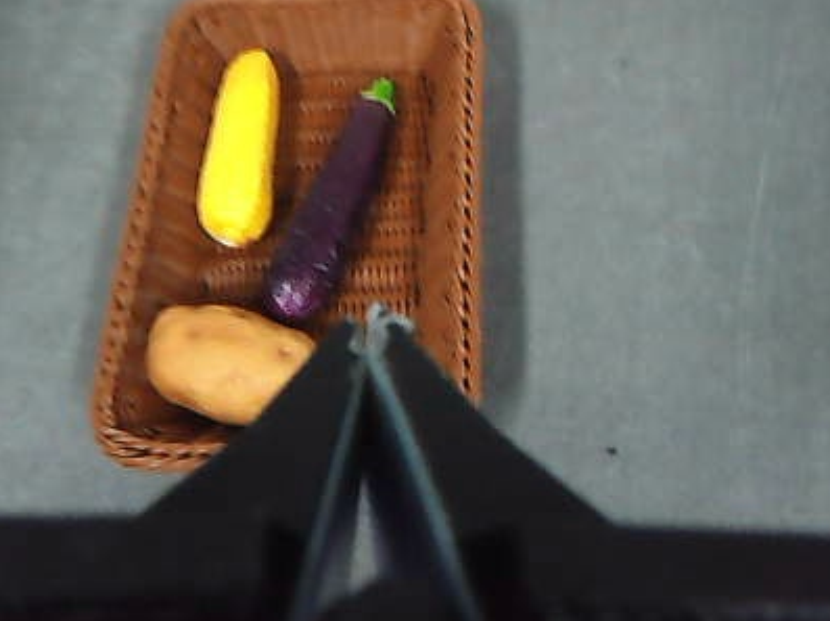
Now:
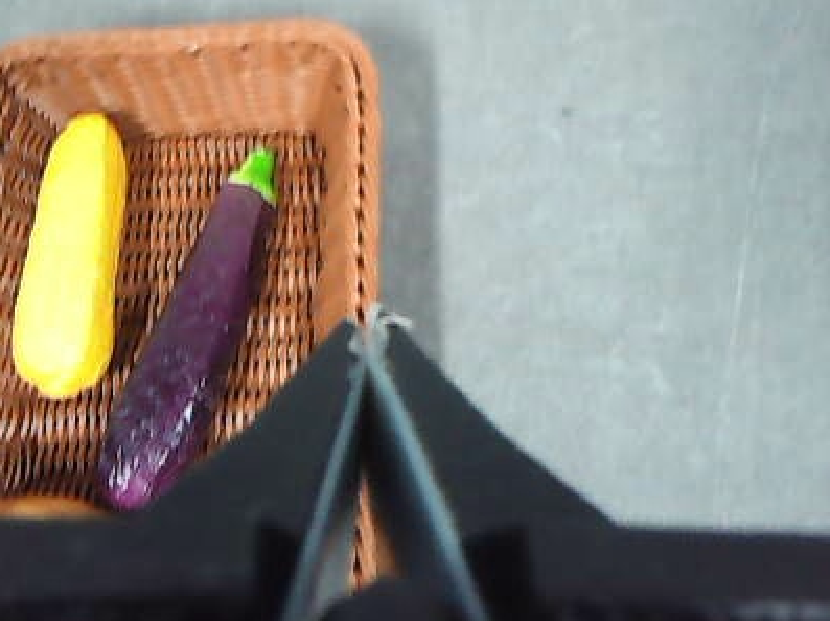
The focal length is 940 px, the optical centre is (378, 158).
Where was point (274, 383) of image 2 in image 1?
[394, 248]
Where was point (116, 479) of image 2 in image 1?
[279, 295]
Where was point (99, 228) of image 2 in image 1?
[265, 123]
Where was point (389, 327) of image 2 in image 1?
on the gripper
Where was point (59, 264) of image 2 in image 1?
[236, 145]
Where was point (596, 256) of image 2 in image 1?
[647, 167]
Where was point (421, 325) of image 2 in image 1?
[507, 214]
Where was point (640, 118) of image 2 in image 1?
[682, 69]
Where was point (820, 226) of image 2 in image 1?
[826, 148]
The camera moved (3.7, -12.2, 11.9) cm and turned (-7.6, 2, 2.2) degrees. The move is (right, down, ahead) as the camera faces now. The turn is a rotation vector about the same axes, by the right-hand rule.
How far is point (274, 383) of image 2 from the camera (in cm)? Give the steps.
Match in image 1: (394, 248)
Lens distortion: small
With the camera's turn undone = (394, 248) rotated by (7.6, -2, -2.2) degrees = (362, 123)
Disparity in y = 123 - 383 = -260 px
Pixels from centre = 123 - 158 = -35 px
Depth = (focal length * move down - pixels from centre * move ahead) / disparity = (940 * (-12.2) - (-35) * 11.9) / (-260) = (-11468 - (-416.5)) / (-260) = -11051.5 / (-260) = 42.5 cm
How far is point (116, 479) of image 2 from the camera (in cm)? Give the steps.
Match in image 1: (279, 295)
Lens distortion: small
With the camera's turn undone = (279, 295) rotated by (7.6, -2, -2.2) degrees = (250, 174)
Disparity in y = 174 - 479 = -305 px
Pixels from centre = 174 - 158 = 16 px
Depth = (focal length * move down - pixels from centre * move ahead) / disparity = (940 * (-12.2) - 16 * 11.9) / (-305) = (-11468 - 190.4) / (-305) = -11658.4 / (-305) = 38.2 cm
